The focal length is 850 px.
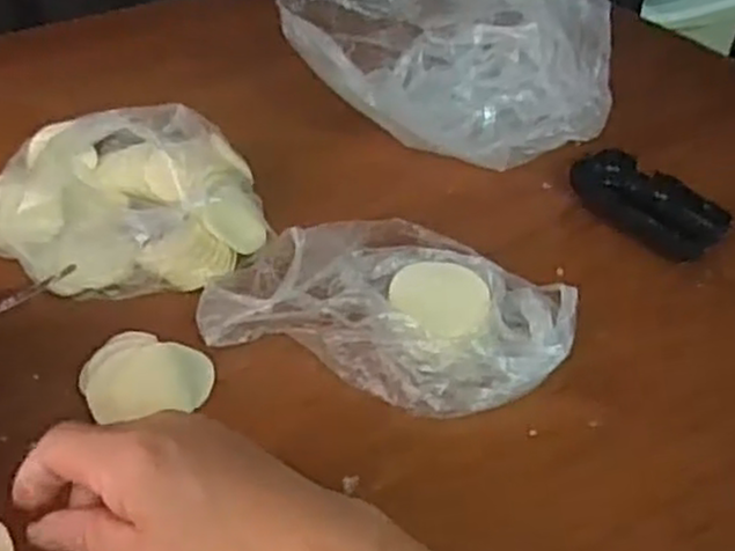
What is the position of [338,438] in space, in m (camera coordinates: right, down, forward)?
(-0.015, 0.087, 0.462)

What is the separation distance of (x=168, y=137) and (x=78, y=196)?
0.072m

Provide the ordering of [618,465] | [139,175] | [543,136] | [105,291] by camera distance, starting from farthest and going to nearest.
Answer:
[543,136] → [139,175] → [105,291] → [618,465]

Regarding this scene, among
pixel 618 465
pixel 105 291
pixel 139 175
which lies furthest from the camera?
pixel 139 175

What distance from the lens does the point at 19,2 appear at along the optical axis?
2.923 feet

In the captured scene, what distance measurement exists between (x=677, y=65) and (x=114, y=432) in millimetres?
598

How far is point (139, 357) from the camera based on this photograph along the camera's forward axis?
47.1cm

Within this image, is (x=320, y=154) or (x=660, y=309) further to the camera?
(x=320, y=154)

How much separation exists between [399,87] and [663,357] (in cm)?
28.3

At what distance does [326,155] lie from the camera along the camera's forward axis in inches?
27.83

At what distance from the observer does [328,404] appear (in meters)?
0.478

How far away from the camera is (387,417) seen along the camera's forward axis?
470 mm

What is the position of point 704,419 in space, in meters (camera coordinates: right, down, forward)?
(0.188, 0.080, 0.481)

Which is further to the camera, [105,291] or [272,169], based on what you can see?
[272,169]

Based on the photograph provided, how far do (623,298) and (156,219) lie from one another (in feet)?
0.994

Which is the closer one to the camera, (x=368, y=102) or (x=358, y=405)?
(x=358, y=405)

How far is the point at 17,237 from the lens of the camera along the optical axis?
53.5 cm

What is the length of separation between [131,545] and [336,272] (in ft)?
0.753

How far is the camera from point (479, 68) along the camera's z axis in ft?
2.195

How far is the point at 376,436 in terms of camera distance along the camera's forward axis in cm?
46.1

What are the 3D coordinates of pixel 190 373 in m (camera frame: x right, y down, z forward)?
(-0.097, 0.054, 0.473)

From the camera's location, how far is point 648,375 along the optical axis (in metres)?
0.499
